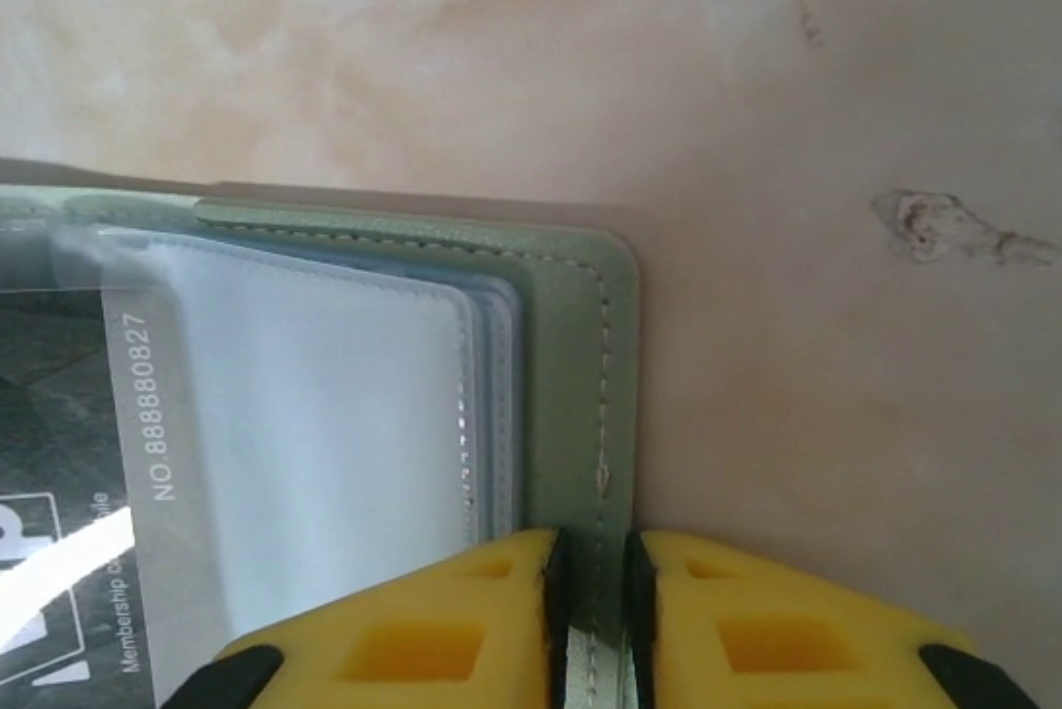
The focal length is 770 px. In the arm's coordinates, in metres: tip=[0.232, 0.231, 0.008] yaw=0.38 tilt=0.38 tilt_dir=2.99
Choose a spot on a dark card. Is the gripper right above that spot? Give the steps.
Dark card: pixel (34, 383)
Spot straight below the gripper: (604, 564)
Gap right in the picture ≈ -0.076 m
Gap up in the picture ≈ 0.018 m
Picture right, in the arm's axes = (cos(yaw), sin(yaw)) = (cos(0.38), sin(0.38)) = (0.929, 0.371)
Picture up, in the arm's axes = (-sin(yaw), cos(yaw)) = (-0.371, 0.929)
Move = gap right × picture right + gap up × picture up = -0.076 × (0.929, 0.371) + 0.018 × (-0.371, 0.929) = (-0.077, -0.011) m
New position = tip + move = (0.232, 0.231) + (-0.077, -0.011) = (0.155, 0.220) m
Distance to move = √((-0.077)² + (-0.011)²) = 0.078 m
Lined up (within 0.02 m)? 0.078 ≥ 0.02, so no
